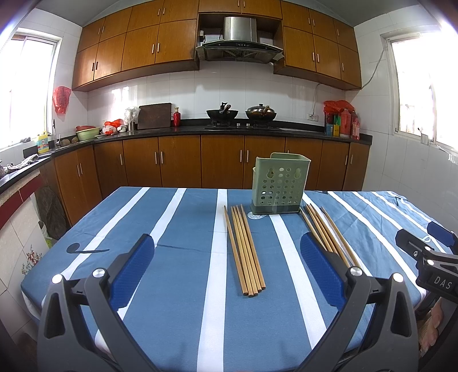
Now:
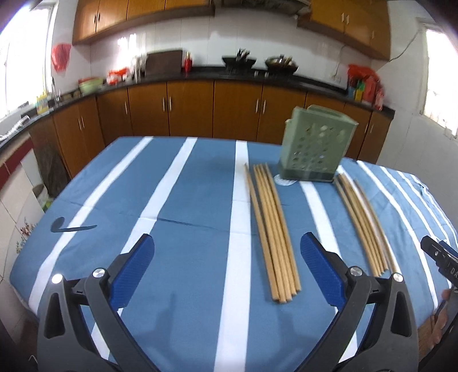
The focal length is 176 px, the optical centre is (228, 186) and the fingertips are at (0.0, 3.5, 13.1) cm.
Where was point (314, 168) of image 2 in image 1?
[280, 203]
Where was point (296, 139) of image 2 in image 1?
[260, 181]
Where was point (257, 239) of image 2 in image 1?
[231, 256]
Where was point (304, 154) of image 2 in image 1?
[269, 193]
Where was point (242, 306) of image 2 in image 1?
[219, 299]
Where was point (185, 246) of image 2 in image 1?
[177, 262]
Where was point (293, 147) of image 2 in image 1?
[259, 188]
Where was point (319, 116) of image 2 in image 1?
[277, 160]
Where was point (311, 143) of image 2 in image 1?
[273, 183]
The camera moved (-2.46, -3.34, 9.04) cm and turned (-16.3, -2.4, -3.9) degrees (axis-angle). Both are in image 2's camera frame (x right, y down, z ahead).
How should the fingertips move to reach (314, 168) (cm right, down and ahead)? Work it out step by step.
Match in image 1: (280, 203)
Lens distortion: too large to triangulate
Depth by eye: about 31.9 cm
Right of the camera: about 17.0 cm
Down from the camera: about -3.6 cm
From the fingertips = (right, down, depth) - fingertips = (17.0, -3.6, 31.9) - (0.0, 3.5, 13.1) = (17.0, -7.1, 18.8) cm
Between the fingers? no
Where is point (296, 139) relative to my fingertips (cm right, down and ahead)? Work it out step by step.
Match in image 1: (260, 181)
Lens distortion: too large to triangulate
Depth by eye: about 28.0 cm
Right of the camera: about 11.7 cm
Down from the camera: about -8.2 cm
From the fingertips = (right, down, depth) - fingertips = (11.7, -8.2, 28.0) - (0.0, 3.5, 13.1) = (11.7, -11.7, 14.9) cm
Between the fingers? no
